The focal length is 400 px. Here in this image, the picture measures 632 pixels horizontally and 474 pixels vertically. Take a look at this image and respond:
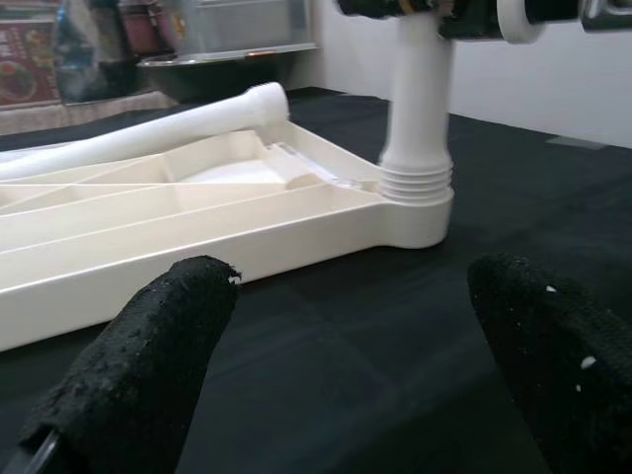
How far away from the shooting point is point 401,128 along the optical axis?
256 millimetres

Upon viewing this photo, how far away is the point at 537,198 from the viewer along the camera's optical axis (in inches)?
13.51

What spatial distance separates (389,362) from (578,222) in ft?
0.687

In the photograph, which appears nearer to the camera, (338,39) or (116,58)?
(338,39)

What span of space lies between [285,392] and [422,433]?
0.063 meters

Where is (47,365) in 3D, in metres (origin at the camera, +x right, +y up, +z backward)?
(-0.138, -0.066, -0.208)

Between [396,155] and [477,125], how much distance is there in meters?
0.341

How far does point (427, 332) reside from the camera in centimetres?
21.4

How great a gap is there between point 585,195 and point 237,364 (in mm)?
326

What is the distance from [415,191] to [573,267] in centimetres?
11.2

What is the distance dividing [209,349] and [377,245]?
215mm

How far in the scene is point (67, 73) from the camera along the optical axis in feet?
3.080

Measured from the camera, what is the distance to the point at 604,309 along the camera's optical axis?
6.9 cm

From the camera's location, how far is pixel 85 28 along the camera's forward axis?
93.8cm

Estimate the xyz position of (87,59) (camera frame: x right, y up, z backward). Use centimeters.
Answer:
(-53.8, 42.4, -95.2)

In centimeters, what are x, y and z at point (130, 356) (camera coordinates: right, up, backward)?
(-2.8, -1.8, -6.1)

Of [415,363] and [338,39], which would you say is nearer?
[415,363]

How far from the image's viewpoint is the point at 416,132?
25.2 cm

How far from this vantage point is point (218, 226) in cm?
26.5

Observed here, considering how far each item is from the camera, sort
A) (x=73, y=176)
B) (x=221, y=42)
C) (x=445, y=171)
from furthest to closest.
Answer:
(x=221, y=42), (x=73, y=176), (x=445, y=171)

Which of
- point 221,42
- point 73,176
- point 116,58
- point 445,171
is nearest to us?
point 445,171

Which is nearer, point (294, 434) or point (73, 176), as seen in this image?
point (294, 434)

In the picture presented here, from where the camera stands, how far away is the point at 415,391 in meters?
0.185
